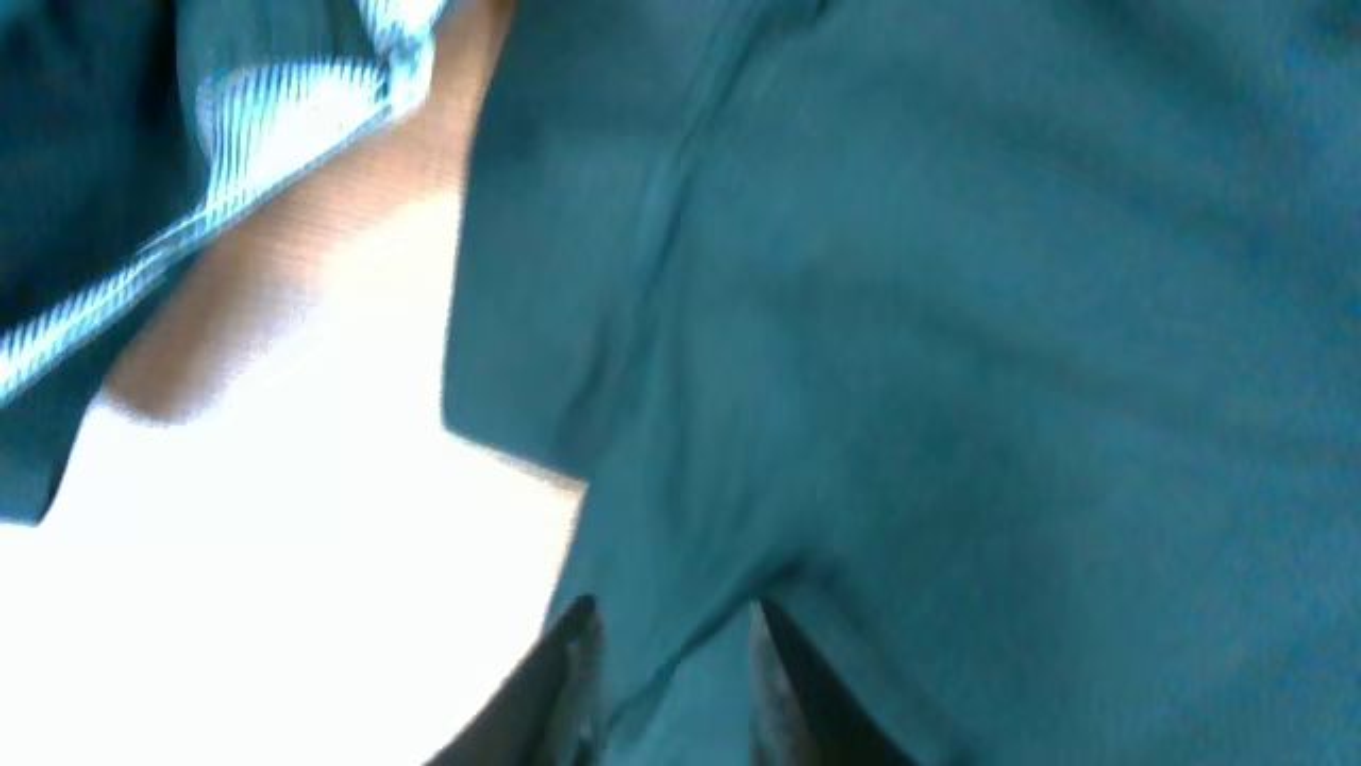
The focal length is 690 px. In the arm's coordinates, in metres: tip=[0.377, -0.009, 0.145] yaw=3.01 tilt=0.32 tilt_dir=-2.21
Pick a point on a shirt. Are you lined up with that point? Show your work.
Shirt: pixel (958, 279)
Spot straight below the gripper: (609, 404)
Gap right in the image ~ 0.130 m
Gap up in the image ~ 0.044 m
Image right, in the arm's axes = (cos(yaw), sin(yaw)) = (cos(3.01), sin(3.01)) = (-0.991, 0.131)
Image up, in the arm's axes = (-sin(yaw), cos(yaw)) = (-0.131, -0.991)
Move = gap right * image right + gap up * image up = 0.130 * (-0.991, 0.131) + 0.044 * (-0.131, -0.991) = (-0.135, -0.027) m
Target = tip + move = (0.377, -0.009) + (-0.135, -0.027) = (0.242, -0.036) m
Length of the move = sqrt((-0.135)**2 + (-0.027)**2) = 0.138 m
Lined up (within 0.02 m)? 0.138 >= 0.02, so no
